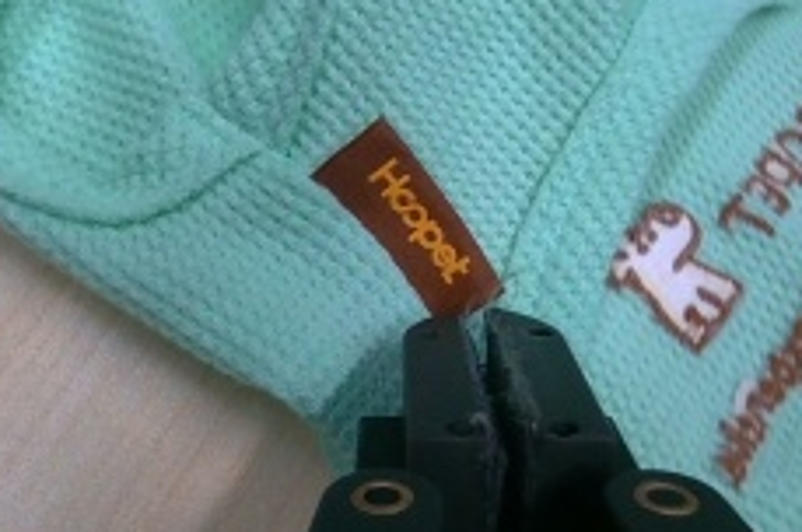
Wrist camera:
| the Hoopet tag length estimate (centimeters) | 2.7 |
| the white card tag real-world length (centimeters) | not found |
